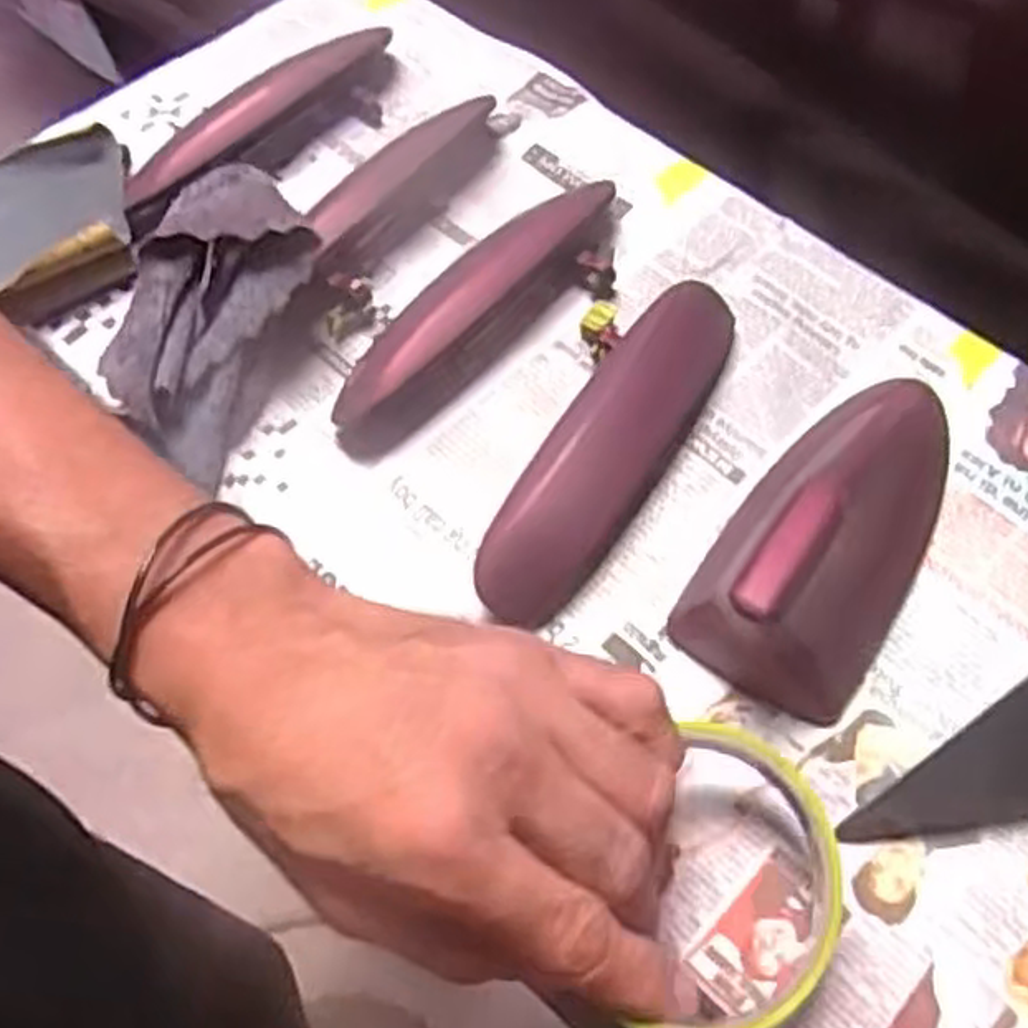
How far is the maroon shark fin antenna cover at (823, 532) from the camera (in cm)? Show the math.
Edge pixels: (927, 385), (735, 690)
Real size ~ 12.6 cm
Size in the image = sqrt((927 - 735)**2 + (690 - 385)**2) = 360 px
Focal length ~ 1090 px
Distance from the camera = focal length * real size / size in the image = 1090 * 12.6 / 360 = 38.1 cm
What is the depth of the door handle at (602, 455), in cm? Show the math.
Edge pixels: (717, 292), (492, 620)
Real size ~ 15.7 cm
Size in the image = sqrt((717 - 492)**2 + (620 - 292)**2) = 398 px
Distance from the camera = focal length * real size / size in the image = 1090 * 15.7 / 398 = 43.0 cm
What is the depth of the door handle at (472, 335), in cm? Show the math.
Edge pixels: (339, 438), (610, 181)
Real size ~ 16.1 cm
Size in the image = sqrt((610 - 339)**2 + (438 - 181)**2) = 373 px
Distance from the camera = focal length * real size / size in the image = 1090 * 16.1 / 373 = 47.0 cm
